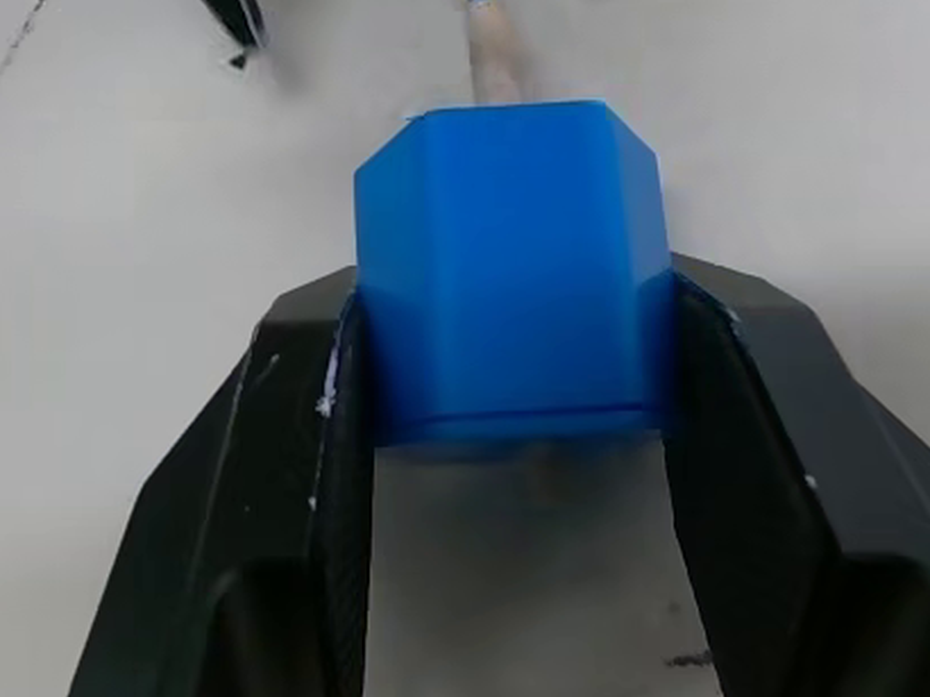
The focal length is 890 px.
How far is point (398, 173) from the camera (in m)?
0.087
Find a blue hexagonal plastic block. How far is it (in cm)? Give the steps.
Location: (511, 223)
Edge pixels: (505, 108), (523, 439)
Span in the image = sqrt((523 - 505)**2 + (439 - 108)**2) = 331 px
True span ~ 3.0 cm
Distance from the camera = focal length * true span / span in the image = 890 * 3.0 / 331 = 8.1 cm
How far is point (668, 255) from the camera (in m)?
0.089
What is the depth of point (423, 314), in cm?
8.0
